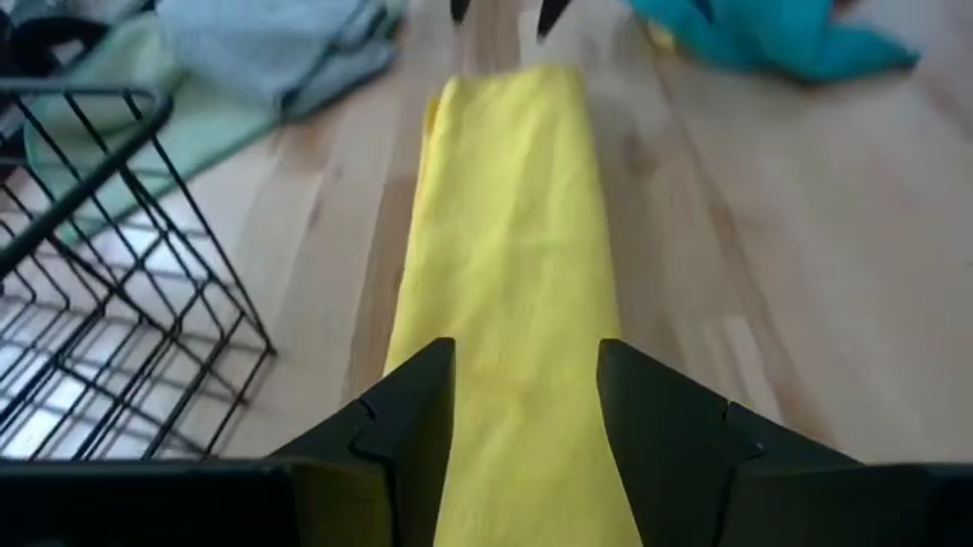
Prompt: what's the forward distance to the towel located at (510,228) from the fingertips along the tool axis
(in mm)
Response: 114 millimetres

